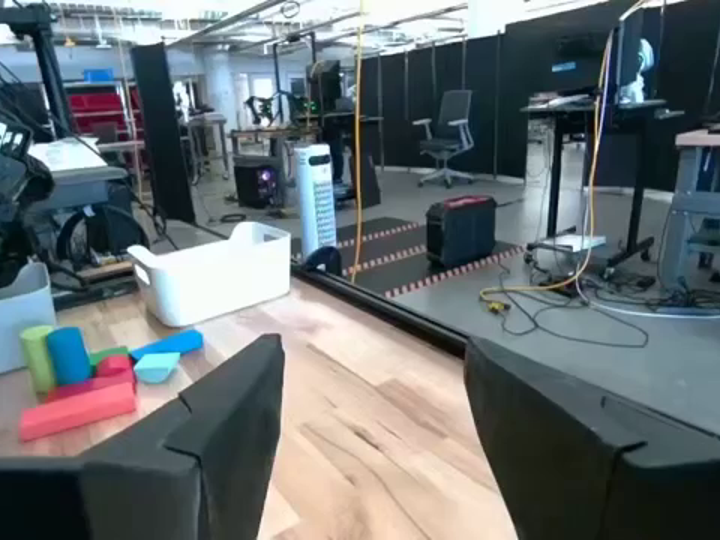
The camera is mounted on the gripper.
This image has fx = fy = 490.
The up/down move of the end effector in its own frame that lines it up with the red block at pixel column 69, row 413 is 8.0 inches down.
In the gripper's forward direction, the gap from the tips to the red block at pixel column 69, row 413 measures 9.8 inches.
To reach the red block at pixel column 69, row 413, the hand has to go left.
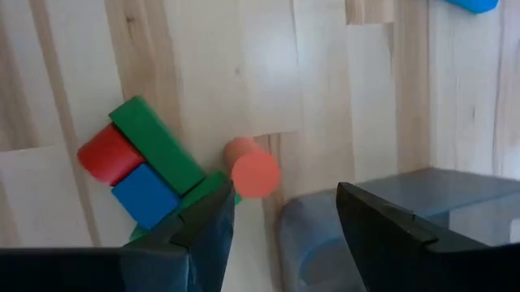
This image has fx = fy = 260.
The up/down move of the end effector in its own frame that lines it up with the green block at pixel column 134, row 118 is 0.5 inches up.
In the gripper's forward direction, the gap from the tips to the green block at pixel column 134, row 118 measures 3.1 inches.
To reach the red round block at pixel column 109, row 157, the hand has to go left.
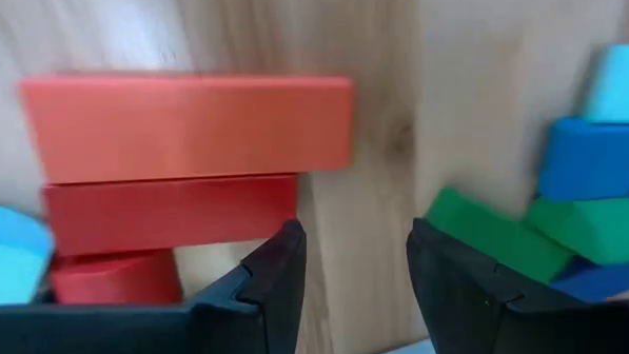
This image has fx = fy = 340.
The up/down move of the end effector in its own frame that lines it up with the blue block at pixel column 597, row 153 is 0.8 inches up.
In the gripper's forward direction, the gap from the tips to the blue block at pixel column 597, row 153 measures 1.2 inches.
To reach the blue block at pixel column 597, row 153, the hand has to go right.
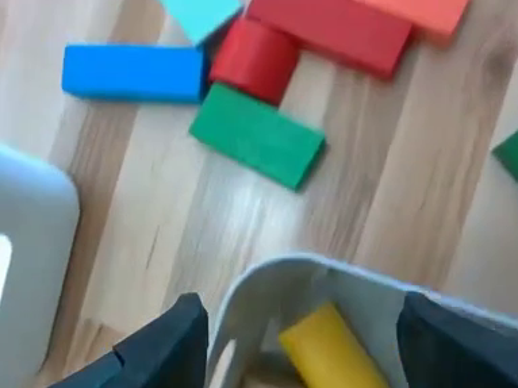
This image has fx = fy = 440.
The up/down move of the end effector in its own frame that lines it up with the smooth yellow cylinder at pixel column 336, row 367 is 2.2 inches down.
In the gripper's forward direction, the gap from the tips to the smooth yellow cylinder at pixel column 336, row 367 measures 2.3 inches.
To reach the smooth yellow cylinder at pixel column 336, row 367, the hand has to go right.
